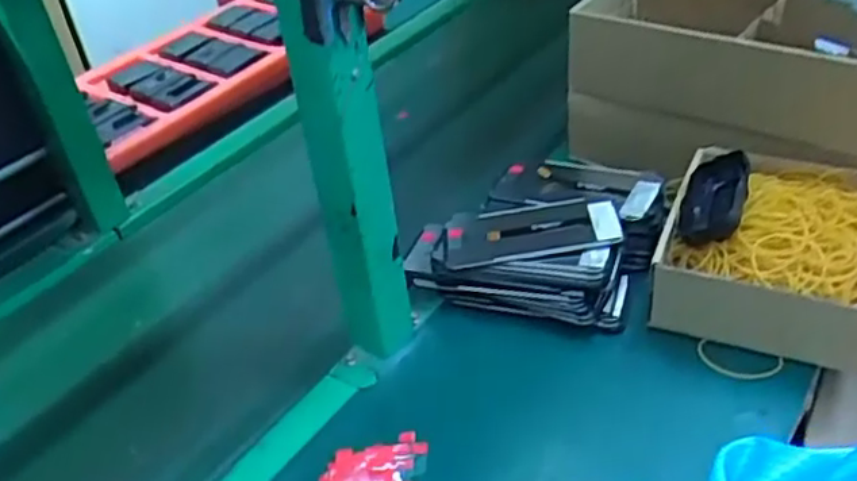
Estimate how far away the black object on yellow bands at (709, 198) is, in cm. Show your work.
Edges: (728, 152), (701, 245)
Physical size: about 8.4 cm
Apparent size = sqrt((728 - 701)^2 + (245 - 152)^2) = 97 px
Focal length: about 810 px
Distance = focal length * physical size / apparent size = 810 * 8.4 / 97 = 70.1 cm
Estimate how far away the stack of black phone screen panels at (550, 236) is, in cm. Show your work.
Edges: (426, 225), (649, 261)
Physical size: about 21.4 cm
Apparent size = sqrt((649 - 426)^2 + (261 - 225)^2) = 226 px
Distance = focal length * physical size / apparent size = 810 * 21.4 / 226 = 76.7 cm
